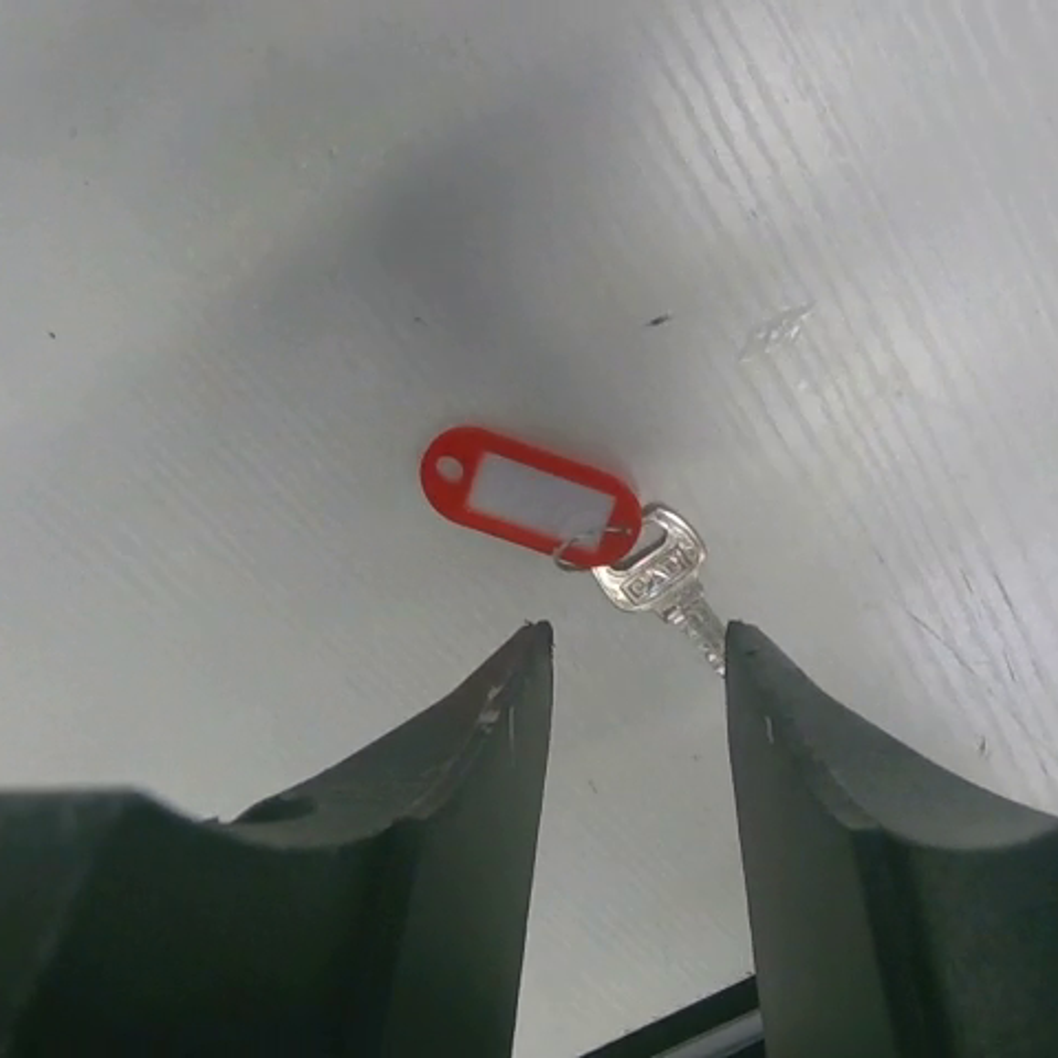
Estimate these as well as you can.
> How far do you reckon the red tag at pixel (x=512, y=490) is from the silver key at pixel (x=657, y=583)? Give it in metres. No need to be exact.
0.04
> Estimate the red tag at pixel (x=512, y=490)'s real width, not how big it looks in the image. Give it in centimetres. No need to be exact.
2
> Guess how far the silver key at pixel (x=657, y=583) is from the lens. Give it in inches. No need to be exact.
8
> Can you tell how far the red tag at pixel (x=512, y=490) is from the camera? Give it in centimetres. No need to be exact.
18
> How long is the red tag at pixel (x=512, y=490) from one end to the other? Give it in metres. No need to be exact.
0.05
